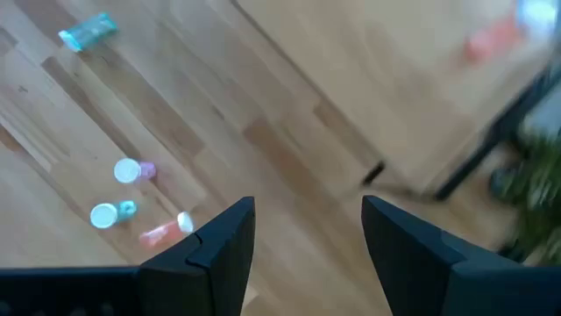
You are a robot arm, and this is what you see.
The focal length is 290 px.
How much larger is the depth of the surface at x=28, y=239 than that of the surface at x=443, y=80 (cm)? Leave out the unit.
11

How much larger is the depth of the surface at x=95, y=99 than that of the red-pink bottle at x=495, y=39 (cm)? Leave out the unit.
11

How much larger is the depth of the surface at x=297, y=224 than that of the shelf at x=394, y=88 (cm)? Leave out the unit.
14

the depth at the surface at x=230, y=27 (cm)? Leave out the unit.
39

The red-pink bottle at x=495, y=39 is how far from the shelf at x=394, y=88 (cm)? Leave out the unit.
11

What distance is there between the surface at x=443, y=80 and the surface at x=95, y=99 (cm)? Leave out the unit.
41

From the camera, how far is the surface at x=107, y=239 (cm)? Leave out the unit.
37

